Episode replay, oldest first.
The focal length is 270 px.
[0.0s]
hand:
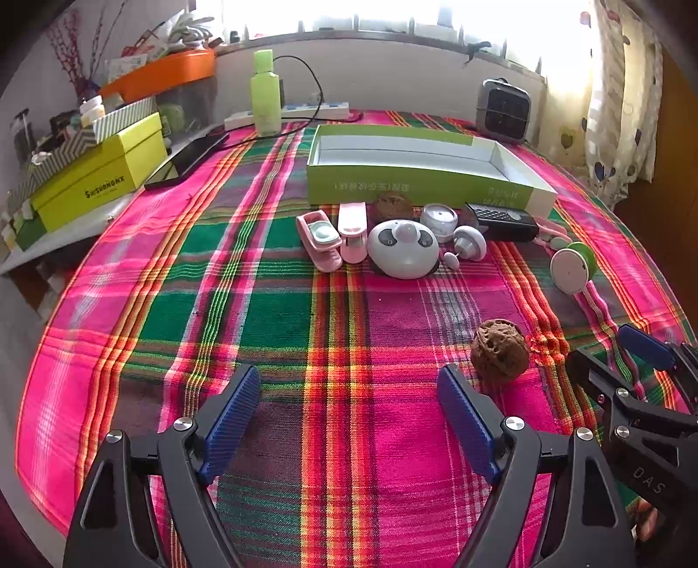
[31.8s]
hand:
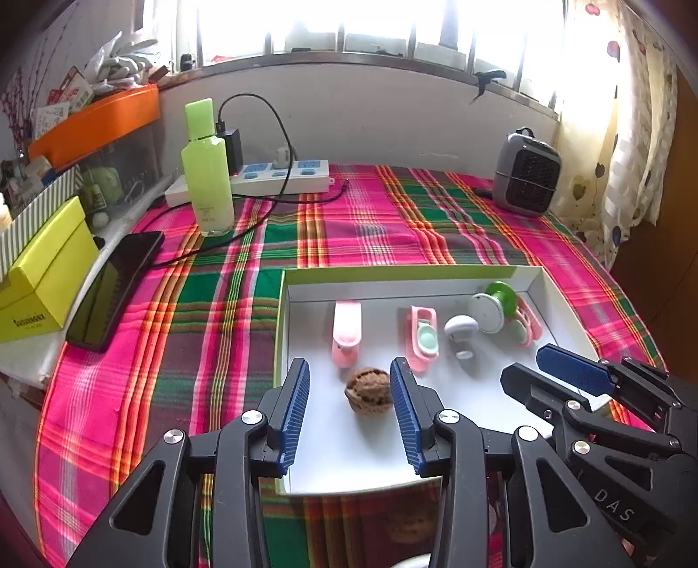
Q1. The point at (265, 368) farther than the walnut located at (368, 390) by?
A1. Approx. 34 millimetres

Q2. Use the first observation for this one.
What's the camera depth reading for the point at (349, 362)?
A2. Approx. 126 millimetres

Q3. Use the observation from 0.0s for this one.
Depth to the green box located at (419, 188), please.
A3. Approx. 200 millimetres

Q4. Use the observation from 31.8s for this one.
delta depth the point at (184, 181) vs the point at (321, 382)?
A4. Approx. 174 millimetres

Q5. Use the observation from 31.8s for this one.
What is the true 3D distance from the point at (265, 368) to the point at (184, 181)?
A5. Approx. 354 millimetres

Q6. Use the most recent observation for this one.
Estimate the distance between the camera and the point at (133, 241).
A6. Approx. 245 millimetres

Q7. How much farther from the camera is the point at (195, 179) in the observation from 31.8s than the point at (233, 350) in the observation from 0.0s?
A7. 97 millimetres

